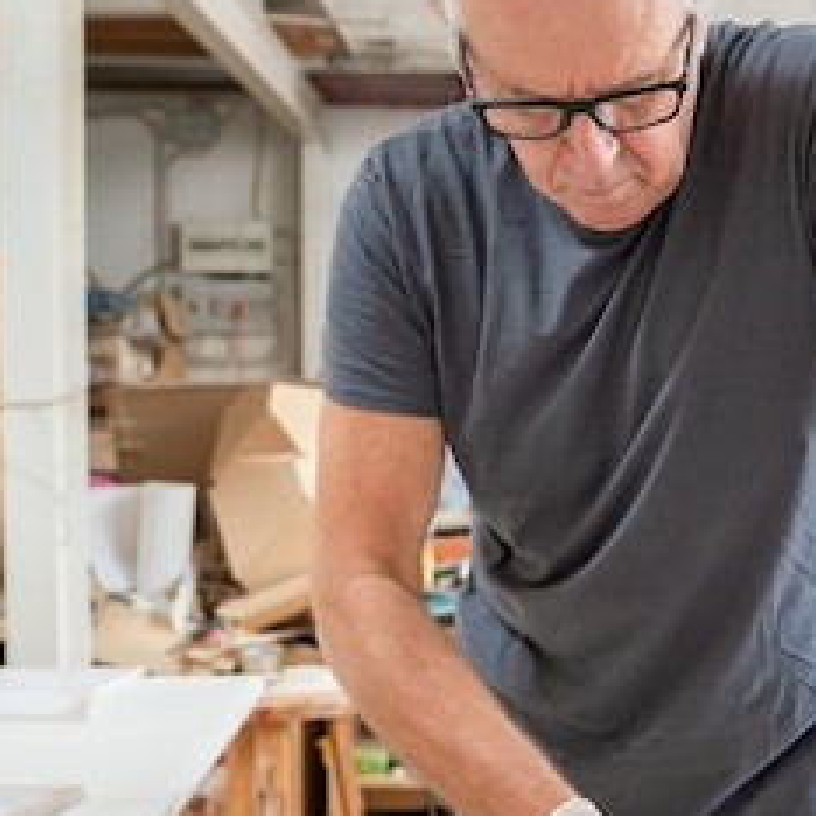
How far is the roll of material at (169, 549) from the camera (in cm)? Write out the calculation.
Opposite edges: (167, 482), (162, 602)
Real size ≈ 29.5 cm
Size in pixels = √((167 − 162)² + (602 − 482)²) = 120 px
Focal length ≈ 1760 px
Distance from the camera = focal length × real size / size in pixels = 1760 × 29.5 / 120 = 432.7 cm
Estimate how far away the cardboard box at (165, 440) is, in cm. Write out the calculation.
Opposite edges: (105, 390), (245, 390)
Real size ≈ 39.4 cm
Size in pixels = 245 − 105 = 140 px
Distance from the camera = focal length × real size / size in pixels = 1760 × 39.4 / 140 = 495.3 cm
